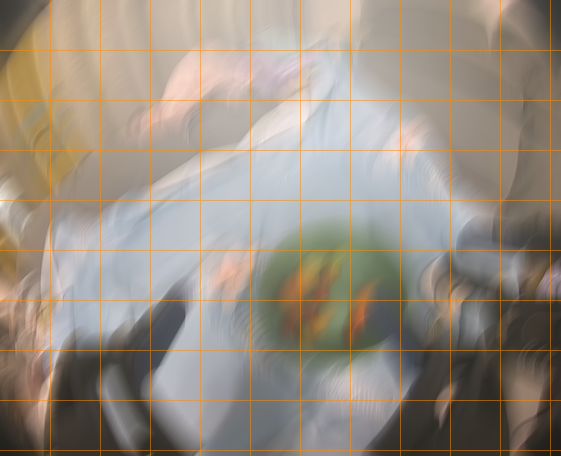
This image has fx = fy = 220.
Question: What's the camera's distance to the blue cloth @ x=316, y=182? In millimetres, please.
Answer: 509 millimeters

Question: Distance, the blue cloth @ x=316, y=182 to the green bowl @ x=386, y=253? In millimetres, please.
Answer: 271 millimeters

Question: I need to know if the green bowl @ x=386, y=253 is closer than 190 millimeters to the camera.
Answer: no

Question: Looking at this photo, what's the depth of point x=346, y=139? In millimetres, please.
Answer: 578 millimeters

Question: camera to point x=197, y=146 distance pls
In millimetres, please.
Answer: 528 millimeters

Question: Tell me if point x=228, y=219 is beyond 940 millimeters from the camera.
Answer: no

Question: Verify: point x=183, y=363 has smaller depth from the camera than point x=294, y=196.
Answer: yes

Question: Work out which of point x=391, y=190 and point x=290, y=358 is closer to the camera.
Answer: point x=290, y=358

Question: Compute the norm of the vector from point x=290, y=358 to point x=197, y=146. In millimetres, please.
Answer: 547 millimeters

